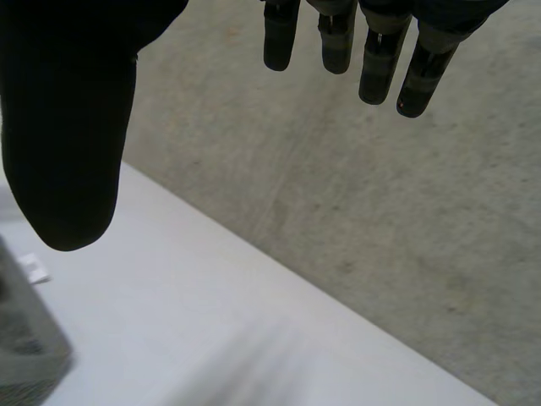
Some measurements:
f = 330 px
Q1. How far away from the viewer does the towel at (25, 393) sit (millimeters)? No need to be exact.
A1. 258 millimetres

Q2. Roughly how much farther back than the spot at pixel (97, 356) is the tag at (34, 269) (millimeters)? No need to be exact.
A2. 75 millimetres

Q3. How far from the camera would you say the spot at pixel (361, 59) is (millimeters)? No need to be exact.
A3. 641 millimetres

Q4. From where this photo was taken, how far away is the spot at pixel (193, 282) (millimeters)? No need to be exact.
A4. 513 millimetres

